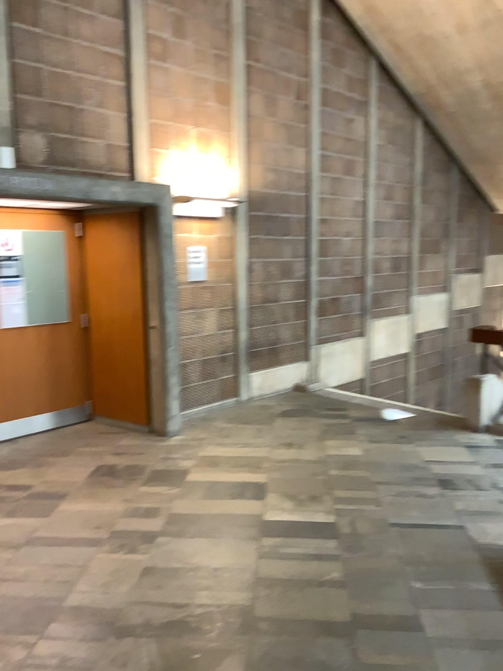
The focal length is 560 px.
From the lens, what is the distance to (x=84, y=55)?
177 inches

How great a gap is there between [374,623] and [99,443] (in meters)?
3.06

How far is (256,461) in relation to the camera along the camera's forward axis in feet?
14.3

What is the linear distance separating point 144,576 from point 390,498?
1.71m

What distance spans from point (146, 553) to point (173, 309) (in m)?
2.37

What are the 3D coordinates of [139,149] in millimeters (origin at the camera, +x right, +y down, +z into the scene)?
(-986, -1579, 4914)

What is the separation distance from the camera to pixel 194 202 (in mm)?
4996

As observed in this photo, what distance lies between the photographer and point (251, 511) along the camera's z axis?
3.53m

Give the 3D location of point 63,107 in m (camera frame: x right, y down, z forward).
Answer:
(-1.48, -1.74, 4.39)

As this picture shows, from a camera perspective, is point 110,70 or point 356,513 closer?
point 356,513

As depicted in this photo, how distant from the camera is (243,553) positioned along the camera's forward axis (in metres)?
3.04

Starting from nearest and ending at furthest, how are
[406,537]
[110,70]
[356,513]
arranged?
[406,537]
[356,513]
[110,70]

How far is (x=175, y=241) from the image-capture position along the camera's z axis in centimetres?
495

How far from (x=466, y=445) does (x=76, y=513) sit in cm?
313

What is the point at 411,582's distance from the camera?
9.05 ft

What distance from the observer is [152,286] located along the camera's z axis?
4.93 m

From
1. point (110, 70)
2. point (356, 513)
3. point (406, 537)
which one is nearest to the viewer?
point (406, 537)

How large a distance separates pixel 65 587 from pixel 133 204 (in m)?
3.00

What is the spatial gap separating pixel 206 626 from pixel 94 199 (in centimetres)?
314

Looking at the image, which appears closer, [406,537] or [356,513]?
[406,537]

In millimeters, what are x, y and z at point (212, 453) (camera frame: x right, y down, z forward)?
(-312, 1024, 4543)

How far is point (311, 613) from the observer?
2.53 m
